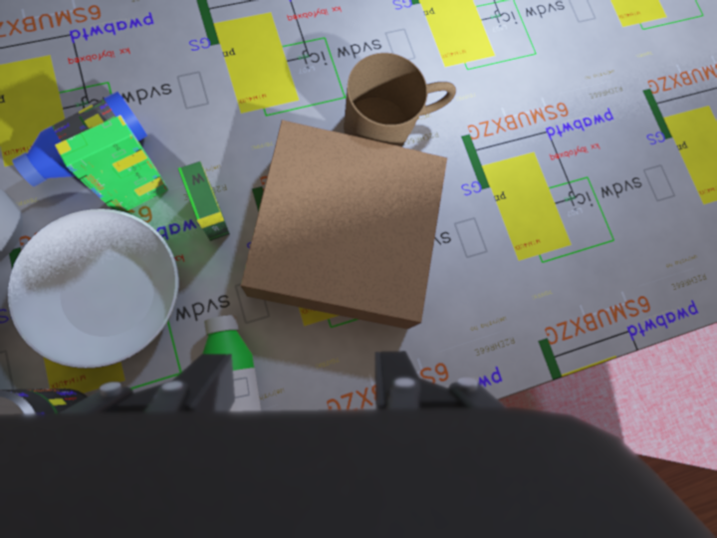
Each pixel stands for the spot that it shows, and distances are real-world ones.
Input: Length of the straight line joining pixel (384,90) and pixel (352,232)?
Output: 18.5 centimeters
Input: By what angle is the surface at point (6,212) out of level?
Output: 88°
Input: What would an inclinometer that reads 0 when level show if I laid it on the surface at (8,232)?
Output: 88°
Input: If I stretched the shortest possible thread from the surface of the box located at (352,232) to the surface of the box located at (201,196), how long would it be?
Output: 3.1 centimeters
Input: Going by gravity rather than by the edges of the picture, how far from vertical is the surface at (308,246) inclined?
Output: 90°
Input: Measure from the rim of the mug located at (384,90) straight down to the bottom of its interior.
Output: 7.5 centimeters
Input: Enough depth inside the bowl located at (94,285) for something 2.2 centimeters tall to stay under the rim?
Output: yes
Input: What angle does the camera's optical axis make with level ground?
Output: 76°
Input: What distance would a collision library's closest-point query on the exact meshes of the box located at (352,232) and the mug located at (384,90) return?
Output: 0.8 centimeters
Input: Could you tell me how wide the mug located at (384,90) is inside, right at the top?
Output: 7.7 centimeters
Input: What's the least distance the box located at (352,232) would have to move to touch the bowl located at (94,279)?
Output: 5.9 centimeters
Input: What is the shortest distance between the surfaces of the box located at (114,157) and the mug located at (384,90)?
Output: 19.3 centimeters
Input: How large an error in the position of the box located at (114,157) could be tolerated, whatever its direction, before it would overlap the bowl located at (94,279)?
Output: 0.7 centimeters
